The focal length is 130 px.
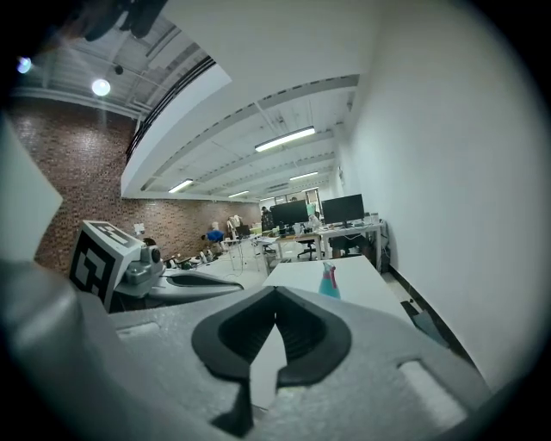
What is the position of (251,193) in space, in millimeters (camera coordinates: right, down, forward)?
(-943, -1018, 4765)

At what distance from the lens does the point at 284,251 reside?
357.9 cm

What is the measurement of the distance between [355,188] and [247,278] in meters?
2.860

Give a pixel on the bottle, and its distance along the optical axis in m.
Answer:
(329, 283), 0.358 m

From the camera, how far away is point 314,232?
175.4cm

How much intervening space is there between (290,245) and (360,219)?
8.421 feet

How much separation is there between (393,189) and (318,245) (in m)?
1.197

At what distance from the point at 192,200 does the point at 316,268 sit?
5396 millimetres

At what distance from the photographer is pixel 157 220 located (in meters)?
3.232

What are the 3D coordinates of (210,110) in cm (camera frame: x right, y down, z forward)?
(-76.2, -126.2, 113.0)

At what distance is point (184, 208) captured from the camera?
4241mm

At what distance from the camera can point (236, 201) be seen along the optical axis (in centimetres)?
507.3

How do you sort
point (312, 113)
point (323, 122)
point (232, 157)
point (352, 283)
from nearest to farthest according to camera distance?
point (352, 283) < point (312, 113) < point (323, 122) < point (232, 157)

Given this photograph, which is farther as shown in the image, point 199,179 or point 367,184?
point 199,179

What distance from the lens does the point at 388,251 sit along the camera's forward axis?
1467mm

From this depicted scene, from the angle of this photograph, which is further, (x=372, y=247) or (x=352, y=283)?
(x=372, y=247)

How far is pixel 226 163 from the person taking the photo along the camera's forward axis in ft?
11.099

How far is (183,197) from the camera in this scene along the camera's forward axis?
13.739 ft
